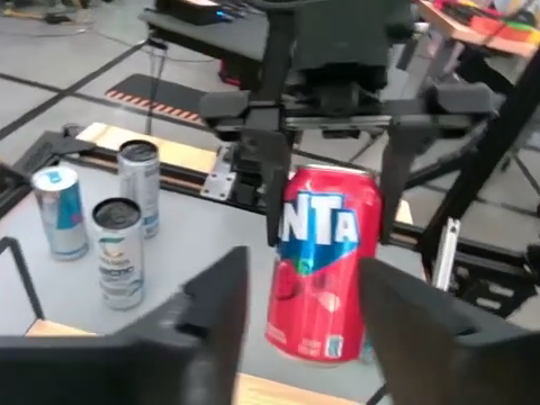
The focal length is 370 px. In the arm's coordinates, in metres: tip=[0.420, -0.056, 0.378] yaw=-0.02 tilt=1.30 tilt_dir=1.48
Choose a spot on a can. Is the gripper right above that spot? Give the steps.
Can: at (323, 264)
Going straight down, the gripper lands: below the picture
Offset right in the picture ≈ 0.037 m
Offset up in the picture ≈ 0.076 m
Picture right, in the arm's axes = (cos(yaw), sin(yaw)) = (cos(-0.02), sin(-0.02)) = (1.000, -0.020)
Picture up, in the arm's axes = (-sin(yaw), cos(yaw)) = (0.020, 1.000)
Move = offset right × picture right + offset up × picture up = 0.037 × (1.000, -0.020) + 0.076 × (0.020, 1.000) = (0.039, 0.075) m
Goal = tip + move = (0.420, -0.056) + (0.039, 0.075) = (0.459, 0.019) m
Length of the move = √(0.039² + 0.075²) = 0.085 m
Lined up (within 0.02 m)? 0.085 ≥ 0.02, so no
